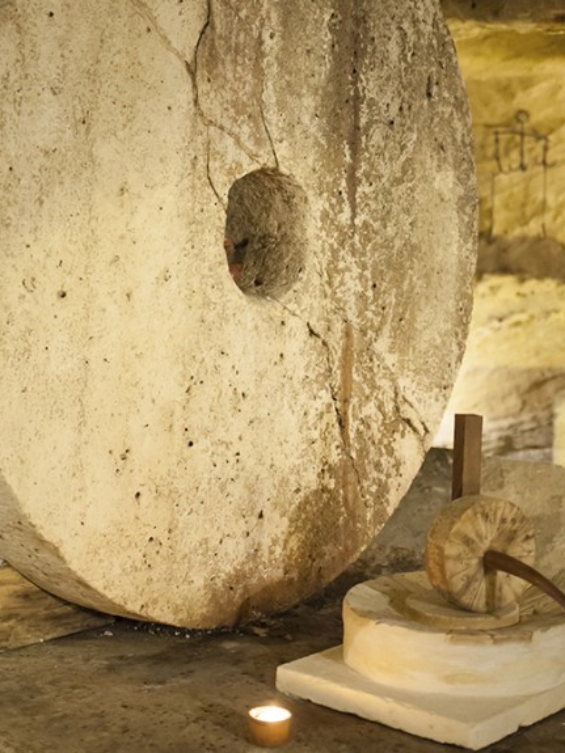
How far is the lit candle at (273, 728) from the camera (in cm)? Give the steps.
Edge pixels: (248, 723), (292, 723)
Physical span ≈ 9.6 cm
Span in the image = 292 - 248 = 44 px
Focal length ≈ 1270 px
Distance from the camera = focal length · physical span / span in the image = 1270 · 9.6 / 44 = 277.1 cm
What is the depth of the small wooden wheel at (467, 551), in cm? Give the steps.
Edge pixels: (480, 494), (480, 614)
Physical span ≈ 28.9 cm
Span in the image = 614 - 494 = 120 px
Distance from the camera = focal length · physical span / span in the image = 1270 · 28.9 / 120 = 305.9 cm
